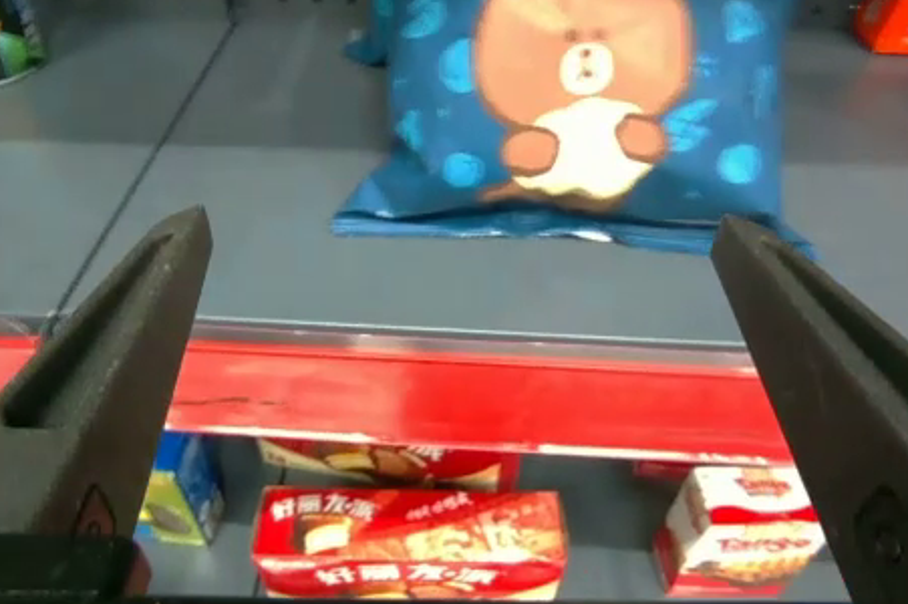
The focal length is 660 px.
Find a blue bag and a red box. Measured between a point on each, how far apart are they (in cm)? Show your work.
Blue bag: pixel (576, 37), depth ≈ 25.3 cm
Red box: pixel (349, 542), depth ≈ 51.3 cm
Offset across the image ≈ 33.2 cm
Depth offset = 51.3 - 25.3 = 26.0 cm
Distance = √(offset across the image² + depth offset²) = √(33.2² + 26.0²) = 42.2 cm
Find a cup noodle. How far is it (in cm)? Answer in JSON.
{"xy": [741, 536], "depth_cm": 51.5}
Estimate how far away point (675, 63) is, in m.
0.257
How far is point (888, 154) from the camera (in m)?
0.354
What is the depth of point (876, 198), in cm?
32.7
